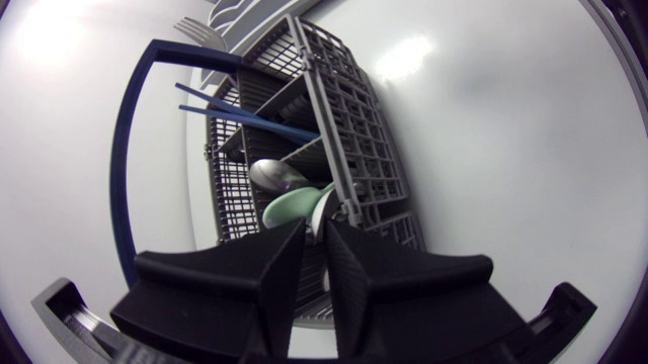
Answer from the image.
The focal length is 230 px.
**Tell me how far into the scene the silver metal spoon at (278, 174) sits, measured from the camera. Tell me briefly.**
Around 155mm.

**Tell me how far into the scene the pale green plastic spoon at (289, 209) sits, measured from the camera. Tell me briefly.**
Around 110mm.

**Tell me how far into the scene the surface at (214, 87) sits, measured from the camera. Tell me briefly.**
Around 514mm.

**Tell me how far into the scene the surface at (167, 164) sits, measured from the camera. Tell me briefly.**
Around 584mm.

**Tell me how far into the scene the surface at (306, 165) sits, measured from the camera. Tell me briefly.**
Around 165mm.

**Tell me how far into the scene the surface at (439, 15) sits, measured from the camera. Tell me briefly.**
Around 178mm.

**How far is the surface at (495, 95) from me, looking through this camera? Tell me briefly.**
Depth: 148mm.

